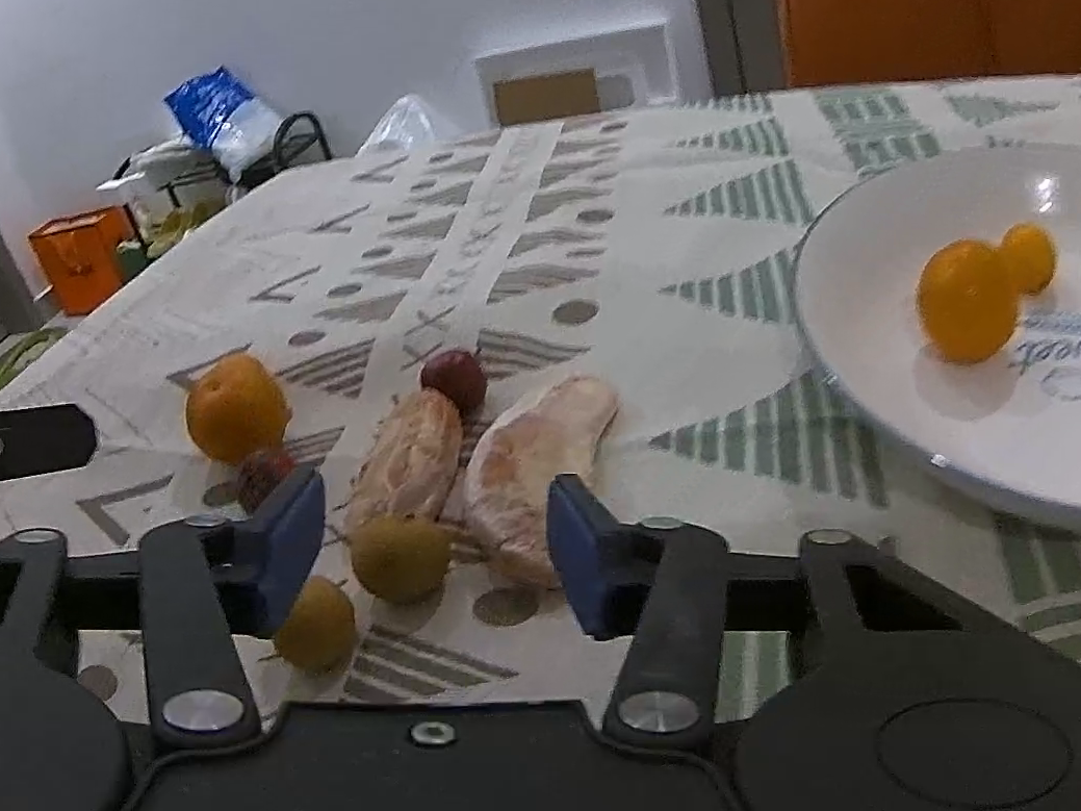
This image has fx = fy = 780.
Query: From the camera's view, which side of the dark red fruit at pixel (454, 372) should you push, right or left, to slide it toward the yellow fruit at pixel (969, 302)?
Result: left
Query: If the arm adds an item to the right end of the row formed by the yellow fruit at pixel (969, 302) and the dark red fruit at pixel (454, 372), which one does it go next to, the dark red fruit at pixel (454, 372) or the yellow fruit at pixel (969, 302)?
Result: the yellow fruit
